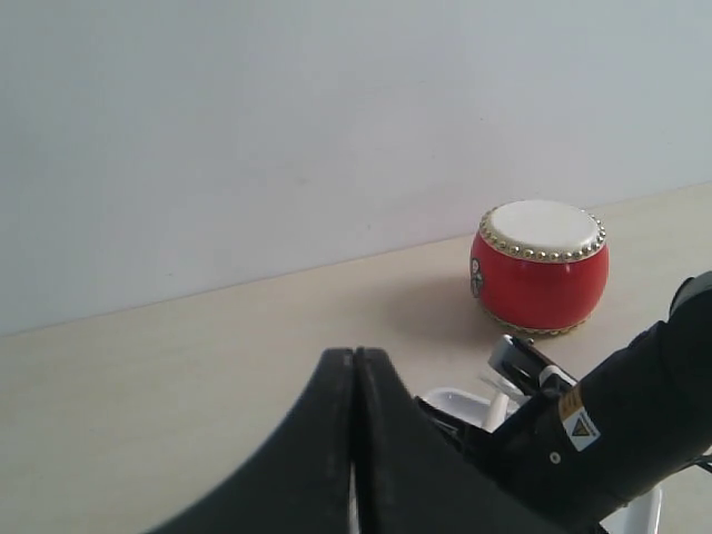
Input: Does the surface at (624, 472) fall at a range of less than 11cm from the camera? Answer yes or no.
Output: No.
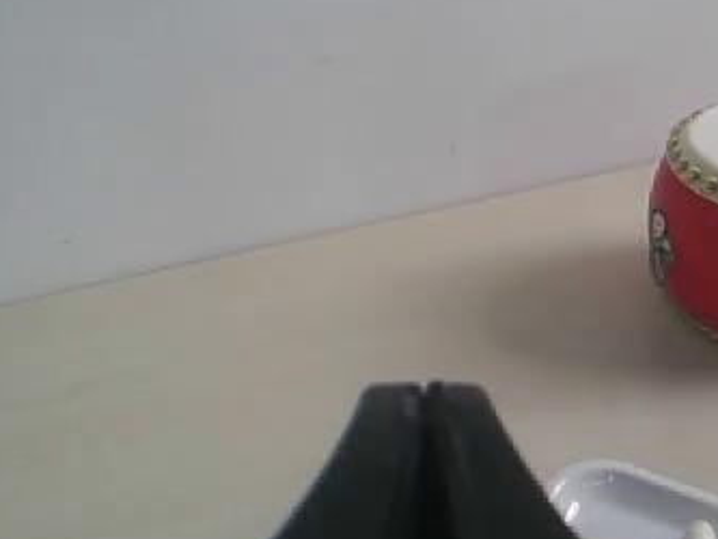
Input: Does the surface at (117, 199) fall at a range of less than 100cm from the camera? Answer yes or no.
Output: Yes.
